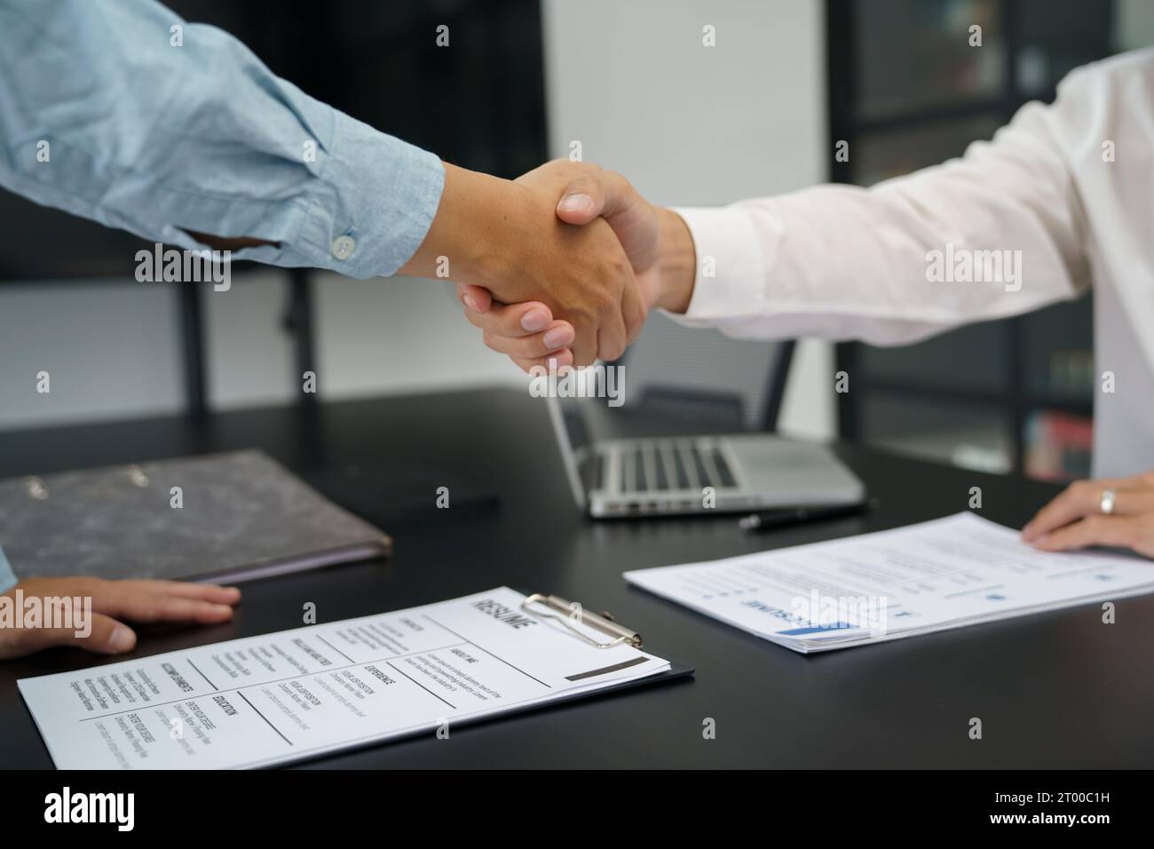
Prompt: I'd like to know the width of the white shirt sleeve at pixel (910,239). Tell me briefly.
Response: Best guess: 15.7cm.

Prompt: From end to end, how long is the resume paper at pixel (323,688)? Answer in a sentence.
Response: It comes to about 31.3cm.

